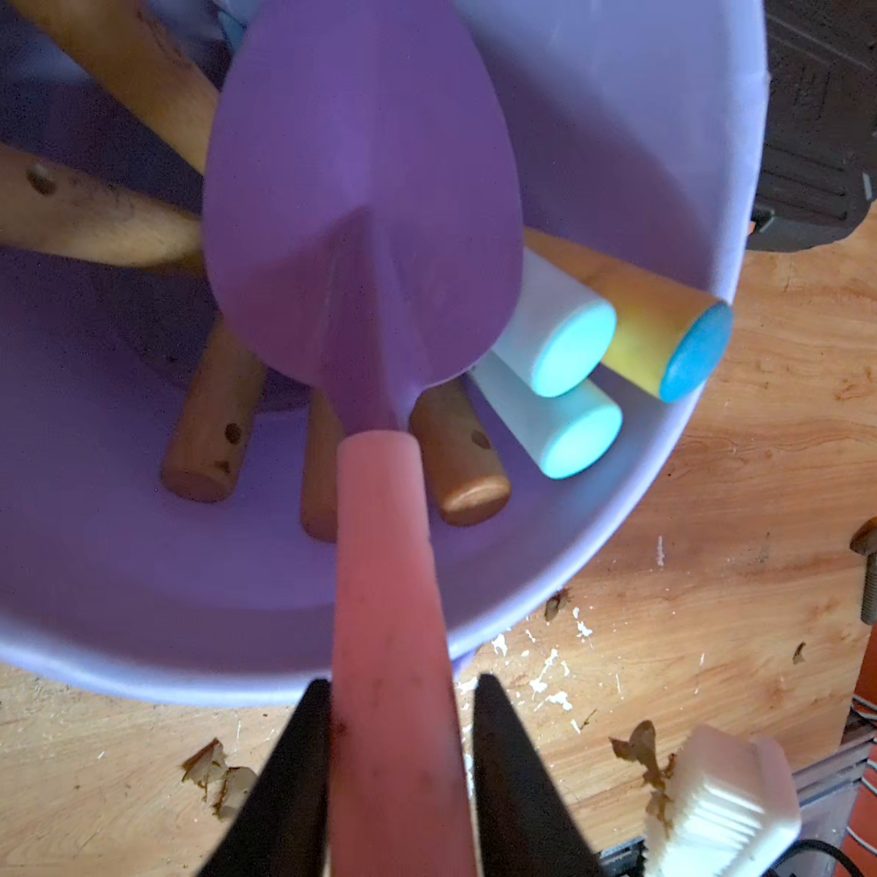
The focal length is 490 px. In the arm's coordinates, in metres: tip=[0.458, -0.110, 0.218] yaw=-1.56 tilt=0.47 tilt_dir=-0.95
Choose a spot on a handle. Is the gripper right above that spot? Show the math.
Handle: pixel (400, 811)
Going straight down, the gripper lands at: (340, 599)
Offset right in the image ≈ -0.011 m, ignoring height (the point only appears right of the landing spot because of the viewpoint)
Offset up in the image ≈ 0.009 m, ignoring height (the point only appears below the landing spot because of the viewpoint)
Image right, in the arm's axes = (cos(yaw), sin(yaw)) = (cos(-1.56), sin(-1.56)) = (0.011, -1.000)
Image up, in the arm's axes = (-sin(yaw), cos(yaw)) = (1.000, 0.011)
Move = offset right * image right + offset up * image up = -0.011 * (0.011, -1.000) + 0.009 * (1.000, 0.011) = (0.009, 0.011) m
Goal = tip + move = (0.458, -0.110) + (0.009, 0.011) = (0.467, -0.099) m
Length of the move = sqrt(0.009^2 + 0.011^2) = 0.014 m
Lined up (within 0.02 m)? 0.014 < 0.02, so yes
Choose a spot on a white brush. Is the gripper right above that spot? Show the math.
White brush: pixel (721, 820)
Going straight down, the gripper lands at: (340, 599)
Offset right in the image ≈ 0.134 m
Offset up in the image ≈ -0.102 m
Image right, in the arm's axes = (cos(yaw), sin(yaw)) = (cos(-1.56), sin(-1.56)) = (0.011, -1.000)
Image up, in the arm's axes = (-sin(yaw), cos(yaw)) = (1.000, 0.011)
Move = offset right * image right + offset up * image up = 0.134 * (0.011, -1.000) + (-0.102) * (1.000, 0.011) = (-0.101, -0.135) m
Goal = tip + move = (0.458, -0.110) + (-0.101, -0.135) = (0.357, -0.245) m
Length of the move = sqrt((-0.101)^2 + (-0.135)^2) = 0.169 m
Lined up (within 0.02 m)? 0.169 >= 0.02, so no
